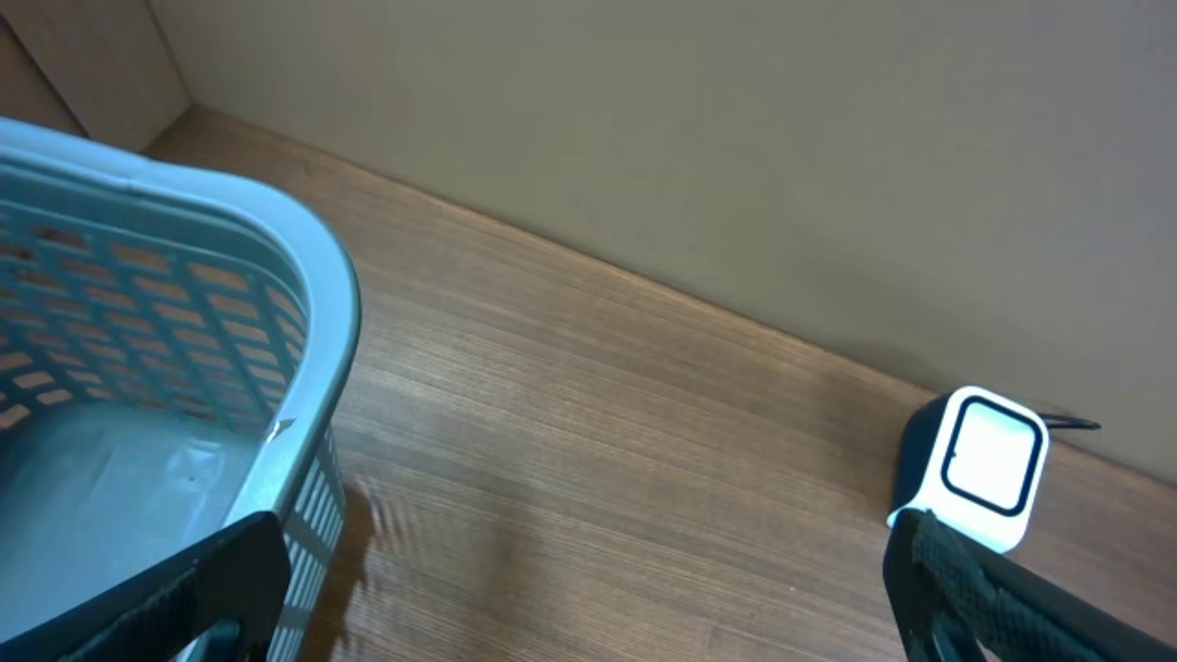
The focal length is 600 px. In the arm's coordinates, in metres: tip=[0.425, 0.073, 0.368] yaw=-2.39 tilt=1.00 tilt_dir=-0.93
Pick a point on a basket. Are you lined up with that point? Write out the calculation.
Basket: pixel (181, 295)
Where the gripper would land if lowered vertically: (494, 648)
Gap right in the image ≈ -0.178 m
Gap up in the image ≈ 0.145 m
Image right, in the arm's axes = (cos(yaw), sin(yaw)) = (cos(-2.39), sin(-2.39)) = (-0.731, -0.683)
Image up, in the arm's axes = (-sin(yaw), cos(yaw)) = (0.683, -0.731)
Move = gap right * image right + gap up * image up = -0.178 * (-0.731, -0.683) + 0.145 * (0.683, -0.731) = (0.229, 0.016) m
Goal = tip + move = (0.425, 0.073) + (0.229, 0.016) = (0.654, 0.089) m
Length of the move = sqrt(0.229^2 + 0.016^2) = 0.230 m
Lined up (within 0.02 m)? 0.230 >= 0.02, so no
